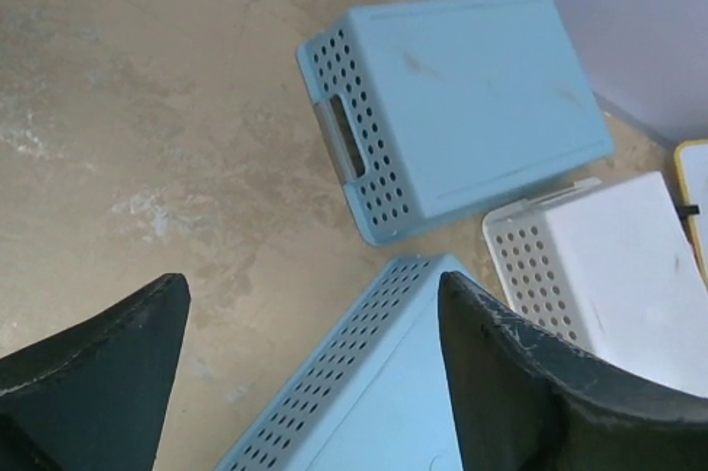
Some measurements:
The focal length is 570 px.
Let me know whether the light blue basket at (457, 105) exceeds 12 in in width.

No

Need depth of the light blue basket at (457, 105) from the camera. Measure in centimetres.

50.3 cm

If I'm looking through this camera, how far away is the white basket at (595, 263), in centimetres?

53.2 cm

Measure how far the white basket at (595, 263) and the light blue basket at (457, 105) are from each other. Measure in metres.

0.201 m

